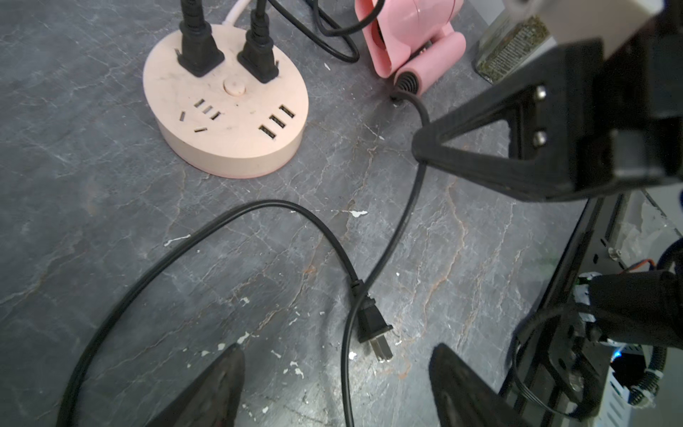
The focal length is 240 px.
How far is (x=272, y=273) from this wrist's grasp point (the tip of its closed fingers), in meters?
0.091

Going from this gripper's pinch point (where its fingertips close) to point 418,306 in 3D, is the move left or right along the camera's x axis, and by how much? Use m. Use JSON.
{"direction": "right", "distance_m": 0.067}

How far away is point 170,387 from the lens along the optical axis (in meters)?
0.135

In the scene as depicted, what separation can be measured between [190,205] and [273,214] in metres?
0.056

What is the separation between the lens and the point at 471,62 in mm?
346

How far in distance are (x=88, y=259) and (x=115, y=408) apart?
0.078 meters

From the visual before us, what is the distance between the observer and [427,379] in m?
0.188

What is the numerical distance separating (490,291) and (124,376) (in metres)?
0.286

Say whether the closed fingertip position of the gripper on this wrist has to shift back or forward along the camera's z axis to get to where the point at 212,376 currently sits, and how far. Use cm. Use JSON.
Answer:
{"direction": "back", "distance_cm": 2.2}

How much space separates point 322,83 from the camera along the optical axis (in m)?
0.239

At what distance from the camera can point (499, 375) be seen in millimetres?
211

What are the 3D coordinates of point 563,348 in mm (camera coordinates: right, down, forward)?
(215, 119, 228)

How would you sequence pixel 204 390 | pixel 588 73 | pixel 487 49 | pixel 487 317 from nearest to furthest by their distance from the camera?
pixel 204 390 → pixel 588 73 → pixel 487 317 → pixel 487 49

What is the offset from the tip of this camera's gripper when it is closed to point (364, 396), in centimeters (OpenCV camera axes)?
(1.8, 6.8, 7.3)

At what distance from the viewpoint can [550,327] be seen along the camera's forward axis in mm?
236

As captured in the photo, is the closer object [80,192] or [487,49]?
[80,192]

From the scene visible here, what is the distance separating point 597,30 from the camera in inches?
4.82

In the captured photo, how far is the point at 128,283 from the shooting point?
0.142 metres

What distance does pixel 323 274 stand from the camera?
0.184m

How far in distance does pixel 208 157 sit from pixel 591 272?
41.0 cm

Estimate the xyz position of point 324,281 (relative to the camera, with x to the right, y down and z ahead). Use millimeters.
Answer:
(-11, 47, 182)

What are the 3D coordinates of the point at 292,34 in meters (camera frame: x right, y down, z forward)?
(-0.048, -0.174, 0.245)

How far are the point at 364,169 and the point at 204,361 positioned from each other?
182 millimetres

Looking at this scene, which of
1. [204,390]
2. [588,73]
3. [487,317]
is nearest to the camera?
[204,390]

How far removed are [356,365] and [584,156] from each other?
17.2 centimetres

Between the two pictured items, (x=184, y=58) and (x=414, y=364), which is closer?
(x=184, y=58)
